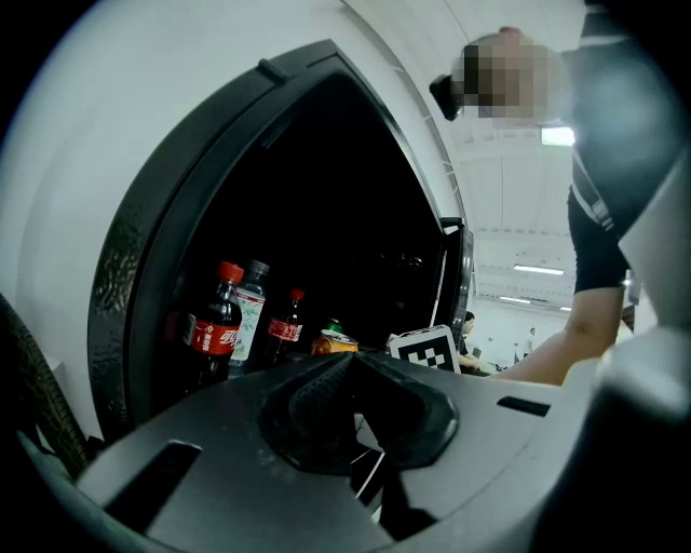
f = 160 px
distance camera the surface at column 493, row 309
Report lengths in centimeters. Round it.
Around 450 centimeters.
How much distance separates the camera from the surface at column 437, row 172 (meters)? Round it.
Its depth is about 1.41 meters.
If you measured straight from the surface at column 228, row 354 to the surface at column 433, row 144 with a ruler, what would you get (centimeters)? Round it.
roughly 213 centimeters
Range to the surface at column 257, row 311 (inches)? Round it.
Looks like 9 inches.
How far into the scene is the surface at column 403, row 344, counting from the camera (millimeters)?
The surface at column 403, row 344 sits about 143 millimeters away.
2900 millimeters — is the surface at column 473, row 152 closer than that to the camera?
Yes
